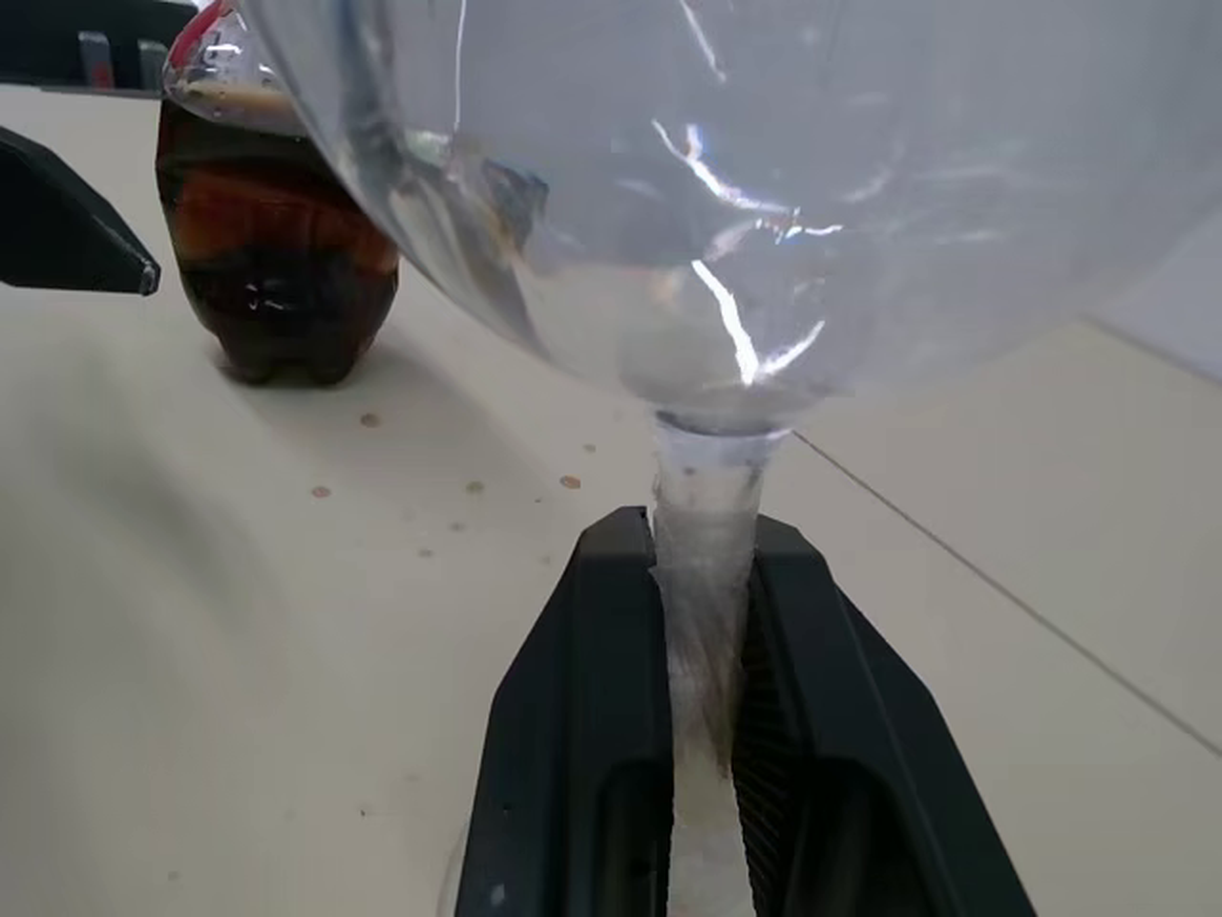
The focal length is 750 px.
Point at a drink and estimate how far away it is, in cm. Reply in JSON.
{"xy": [291, 276], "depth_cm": 24.2}
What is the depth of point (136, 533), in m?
0.19
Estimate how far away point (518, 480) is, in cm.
24.5
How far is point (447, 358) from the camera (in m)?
0.29
